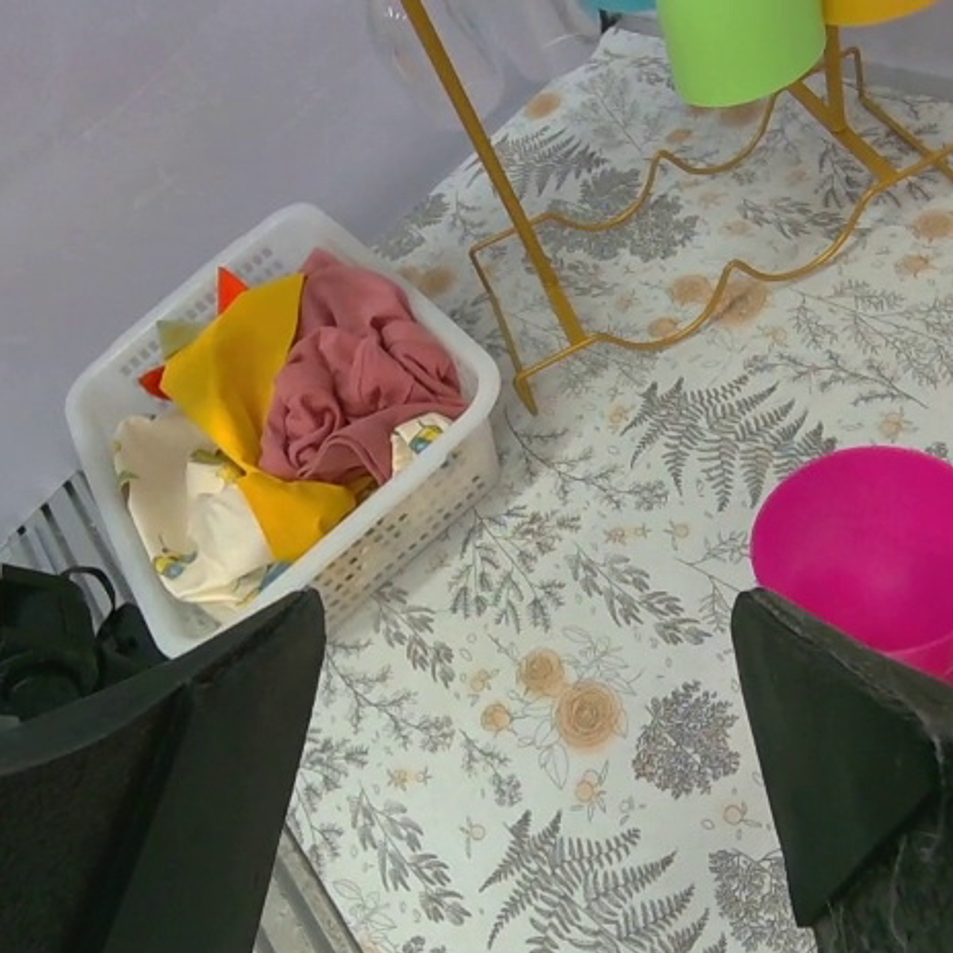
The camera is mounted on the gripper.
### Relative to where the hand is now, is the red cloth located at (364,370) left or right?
With the gripper as reference, the red cloth located at (364,370) sits to the left.

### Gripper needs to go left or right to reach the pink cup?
The side of the gripper that the pink cup is on is the right.

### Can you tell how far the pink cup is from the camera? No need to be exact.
The pink cup appears at a camera distance of 14 in.

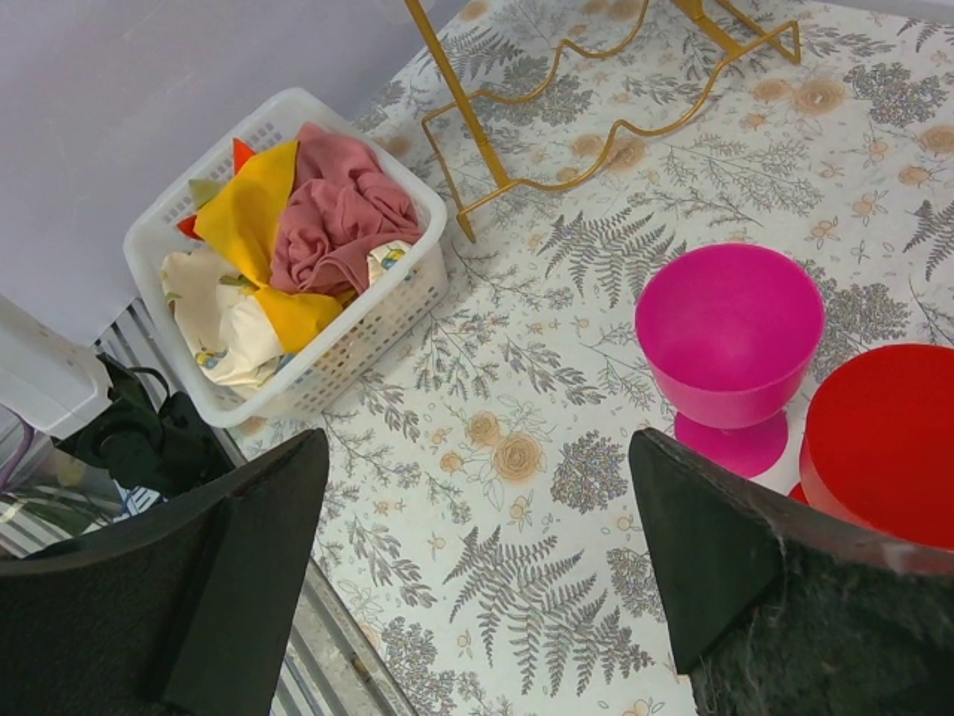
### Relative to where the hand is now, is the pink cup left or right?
With the gripper as reference, the pink cup sits to the right.

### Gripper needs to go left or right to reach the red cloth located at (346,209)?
The side of the gripper that the red cloth located at (346,209) is on is the left.

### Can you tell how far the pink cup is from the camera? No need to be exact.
The pink cup appears at a camera distance of 13 in.

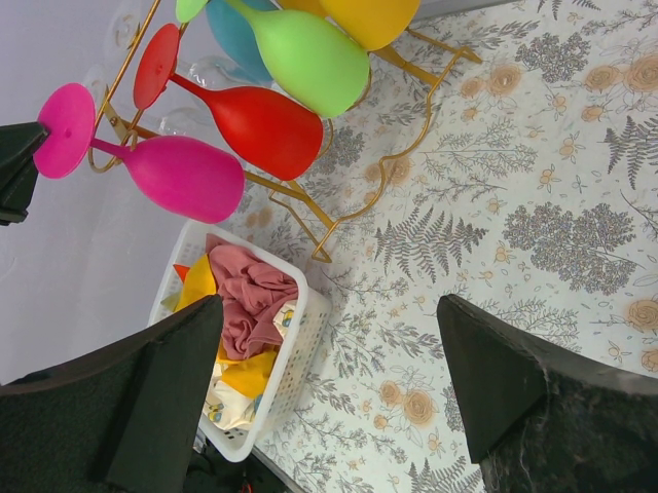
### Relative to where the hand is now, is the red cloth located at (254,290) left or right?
With the gripper as reference, the red cloth sits to the left.

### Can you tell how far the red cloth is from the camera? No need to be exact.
The red cloth appears at a camera distance of 21 in.

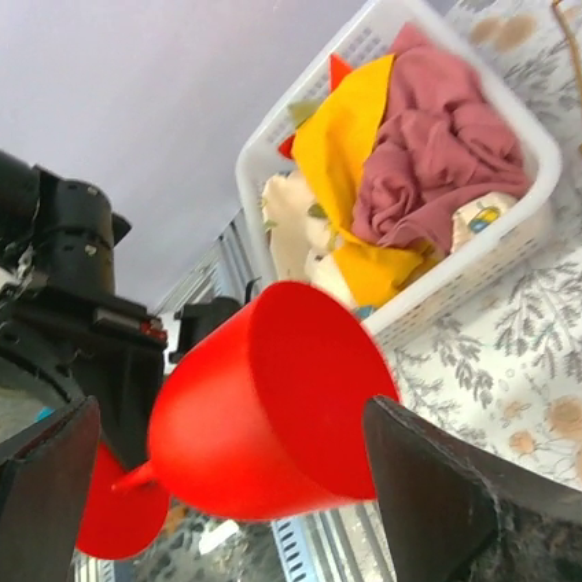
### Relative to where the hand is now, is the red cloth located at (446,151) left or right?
With the gripper as reference, the red cloth sits to the right.

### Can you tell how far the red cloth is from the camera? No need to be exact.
The red cloth appears at a camera distance of 16 in.

